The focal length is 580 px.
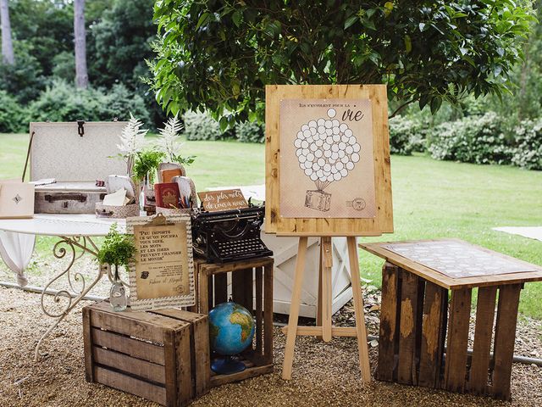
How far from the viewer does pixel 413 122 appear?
43.5 ft

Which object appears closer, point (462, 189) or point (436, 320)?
point (436, 320)

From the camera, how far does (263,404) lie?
2.62 metres

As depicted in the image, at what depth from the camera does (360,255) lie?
18.2 feet

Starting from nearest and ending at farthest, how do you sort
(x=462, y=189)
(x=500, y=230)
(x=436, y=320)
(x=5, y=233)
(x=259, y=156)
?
1. (x=436, y=320)
2. (x=5, y=233)
3. (x=500, y=230)
4. (x=462, y=189)
5. (x=259, y=156)

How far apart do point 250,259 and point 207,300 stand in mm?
280

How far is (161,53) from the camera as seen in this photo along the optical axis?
3.37 meters

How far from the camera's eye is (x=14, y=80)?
1648 centimetres

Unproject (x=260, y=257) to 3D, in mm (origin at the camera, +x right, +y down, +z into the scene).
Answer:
(-51, 260, 2807)

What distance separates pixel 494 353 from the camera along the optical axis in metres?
2.69

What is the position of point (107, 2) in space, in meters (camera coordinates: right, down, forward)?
(-5.70, -7.00, 20.30)

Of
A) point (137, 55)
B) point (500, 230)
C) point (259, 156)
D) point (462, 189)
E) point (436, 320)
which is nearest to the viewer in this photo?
point (436, 320)

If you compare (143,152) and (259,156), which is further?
(259,156)

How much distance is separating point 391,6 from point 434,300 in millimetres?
1368

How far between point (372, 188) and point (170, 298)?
3.59ft

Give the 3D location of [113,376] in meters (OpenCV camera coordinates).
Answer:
(-0.75, 0.82, 2.75)

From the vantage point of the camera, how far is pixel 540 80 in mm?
10719

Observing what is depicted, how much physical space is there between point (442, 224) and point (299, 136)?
4.55 metres

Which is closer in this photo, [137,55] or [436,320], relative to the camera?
[436,320]

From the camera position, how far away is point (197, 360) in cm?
263

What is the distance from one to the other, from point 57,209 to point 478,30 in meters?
2.38

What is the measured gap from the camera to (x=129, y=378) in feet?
8.81

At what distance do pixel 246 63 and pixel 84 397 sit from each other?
1851 millimetres
